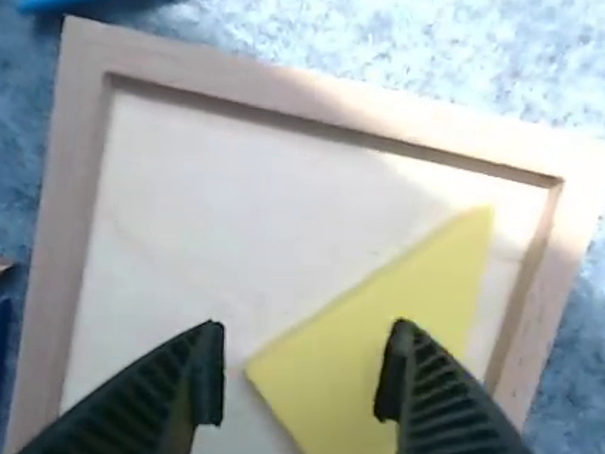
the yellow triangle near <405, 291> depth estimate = 145 mm
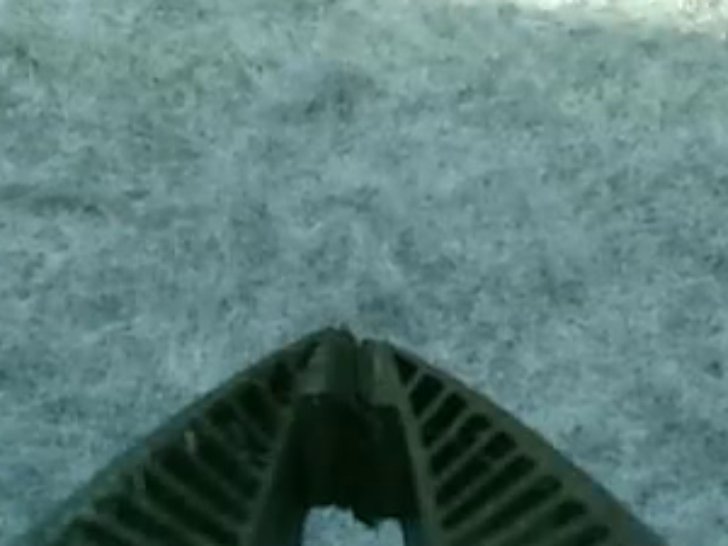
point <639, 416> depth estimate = 165 mm
